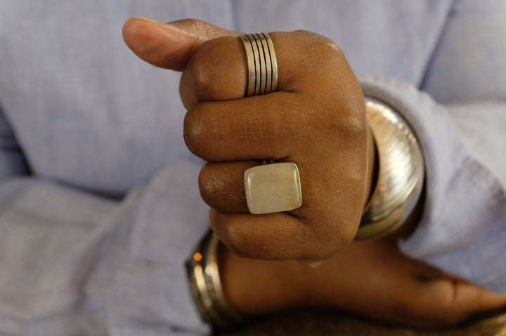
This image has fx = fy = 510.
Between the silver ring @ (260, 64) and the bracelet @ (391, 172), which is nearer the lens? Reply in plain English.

The silver ring is the nearer one.

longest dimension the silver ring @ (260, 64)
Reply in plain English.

I'd guess 0.8 in.

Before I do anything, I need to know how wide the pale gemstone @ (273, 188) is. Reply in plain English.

Around 0.7 in, I'd say.

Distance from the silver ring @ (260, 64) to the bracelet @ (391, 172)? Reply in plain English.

That's roughly 3.8 in.

